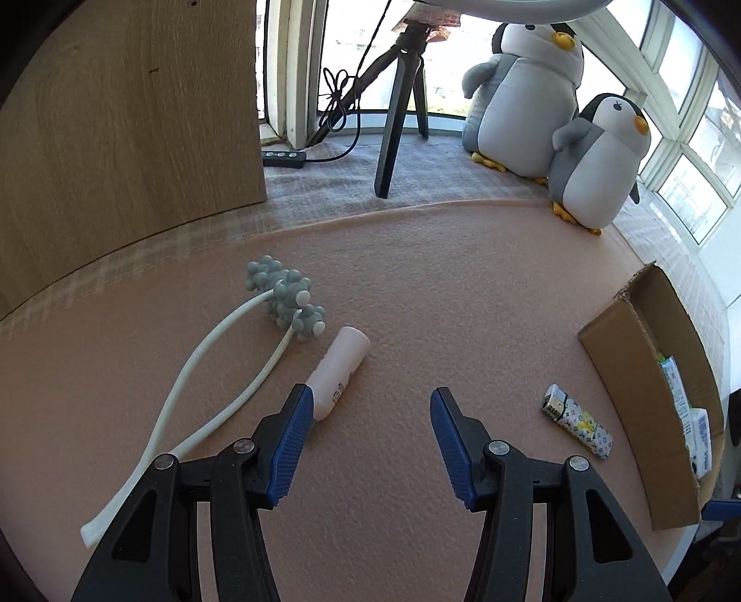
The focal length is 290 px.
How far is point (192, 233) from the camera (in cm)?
21.2
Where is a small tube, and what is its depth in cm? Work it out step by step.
Pixel: (328, 381)
Endpoints: (319, 363), (348, 382)
Size in the image = √((348 - 319)² + (382 - 363)²) = 35 px
True size ≈ 1.8 cm
Distance from the camera = focal length · true size / size in the image = 290 · 1.8 / 35 = 14.9 cm
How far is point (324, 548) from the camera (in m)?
0.11
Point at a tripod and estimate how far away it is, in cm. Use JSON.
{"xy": [412, 78], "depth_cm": 20.7}
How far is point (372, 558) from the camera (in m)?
0.11
